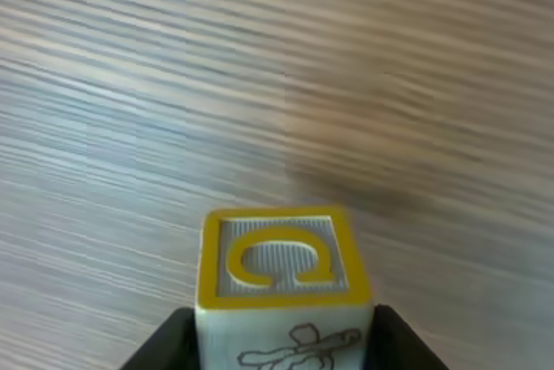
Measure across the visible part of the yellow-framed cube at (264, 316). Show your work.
Real size ≈ 2.9 cm
Endpoints: (195, 318), (372, 315)
Size in pixels = √((372 - 195)² + (318 - 315)²) = 177 px
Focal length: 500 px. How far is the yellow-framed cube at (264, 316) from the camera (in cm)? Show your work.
Distance = focal length · real size / size in pixels = 500 · 2.9 / 177 = 8.2 cm
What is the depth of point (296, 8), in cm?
10.7
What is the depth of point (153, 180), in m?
0.141
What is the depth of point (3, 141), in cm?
14.6
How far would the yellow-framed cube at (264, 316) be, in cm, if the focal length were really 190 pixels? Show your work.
Distance = focal length · real size / size in pixels = 190 · 2.9 / 177 = 3.1 cm
